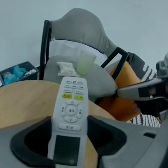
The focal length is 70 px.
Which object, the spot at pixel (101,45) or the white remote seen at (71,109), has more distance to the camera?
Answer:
The spot at pixel (101,45).
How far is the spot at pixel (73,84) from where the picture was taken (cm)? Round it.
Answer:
11 cm.
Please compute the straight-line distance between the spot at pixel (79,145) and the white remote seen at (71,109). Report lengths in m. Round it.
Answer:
0.05 m.
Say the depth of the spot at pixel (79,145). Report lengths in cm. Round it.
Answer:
8 cm.
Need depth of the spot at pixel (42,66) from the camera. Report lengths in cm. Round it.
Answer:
27 cm.
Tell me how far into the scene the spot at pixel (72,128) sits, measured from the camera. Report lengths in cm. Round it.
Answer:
9 cm.
